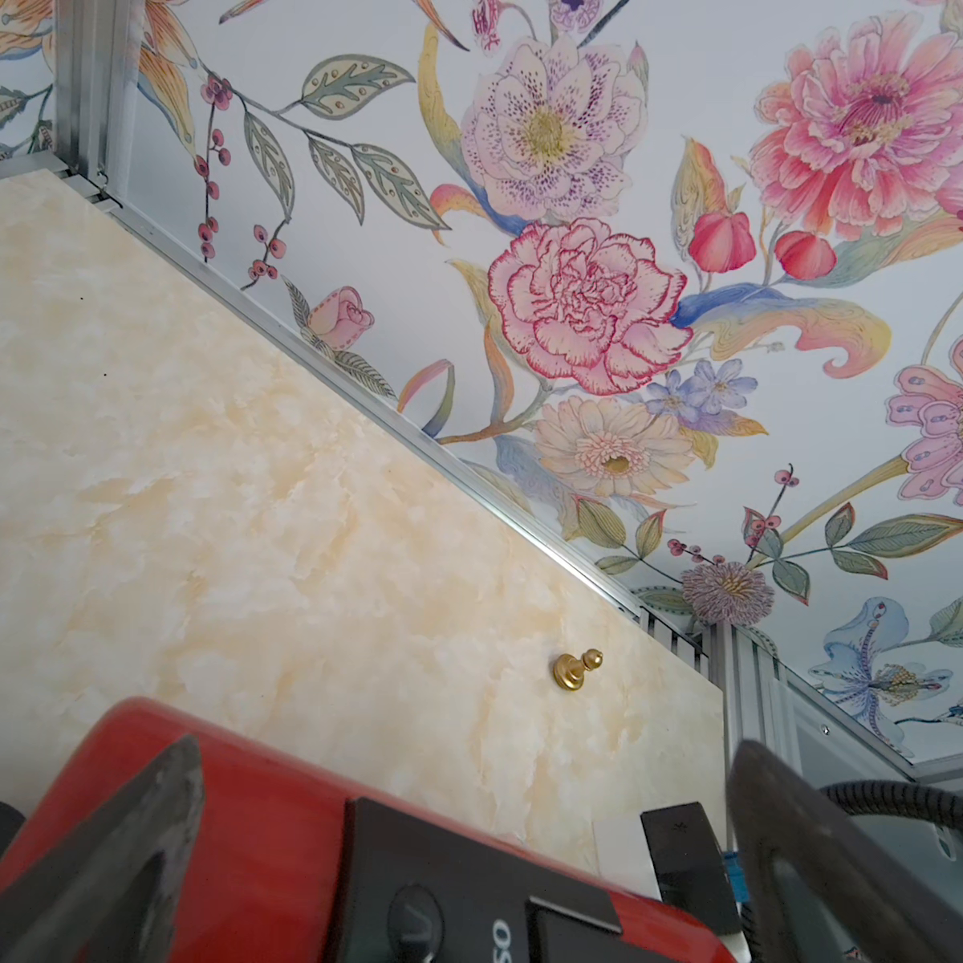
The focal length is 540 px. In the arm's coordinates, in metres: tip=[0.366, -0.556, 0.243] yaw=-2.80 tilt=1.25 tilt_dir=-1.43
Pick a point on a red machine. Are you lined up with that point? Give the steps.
Red machine: pixel (327, 874)
Where the gripper would land if lowered straight down: (388, 815)
Error right in the image ≈ -0.011 m
Error up in the image ≈ -0.011 m
Image right, in the arm's axes = (cos(yaw), sin(yaw)) = (cos(-2.80), sin(-2.80)) = (-0.942, -0.335)
Image up, in the arm's axes = (-sin(yaw), cos(yaw)) = (0.335, -0.942)
Move = error right × image right + error up × image up = -0.011 × (-0.942, -0.335) + (-0.011) × (0.335, -0.942) = (0.007, 0.014) m
Target = tip + move = (0.366, -0.556) + (0.007, 0.014) = (0.373, -0.542) m
Distance to move = √(0.007² + 0.014²) = 0.016 m
Lined up (within 0.02 m)? 0.016 < 0.02, so yes
